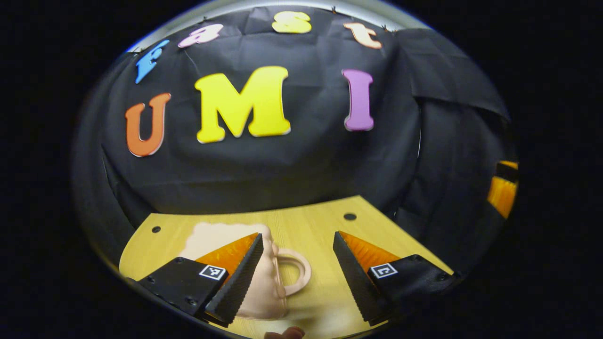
How far from the camera would you say the wooden table @ (320, 221) is (centimeters)? Leave out the unit.
51.6
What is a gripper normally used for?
It is used to grasp and hold objects.
The wooden table @ (320, 221) is how far from the surface at (269, 88) (centimeters)? Leave out the unit.
56.7
Please report the distance between the lens and the surface at (406, 245). In centimeters, please. Leave out the unit.
33.5
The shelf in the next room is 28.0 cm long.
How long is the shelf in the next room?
28.0 cm
I want the one farther from the camera, the surface at (269, 88) or the surface at (400, 126).
surface at (400, 126)
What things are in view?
A pink mug-like object with a handle on a wooden table, two gripper jaws, and colorful letters on a black cloth.
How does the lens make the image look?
Fisheye, with dark corners
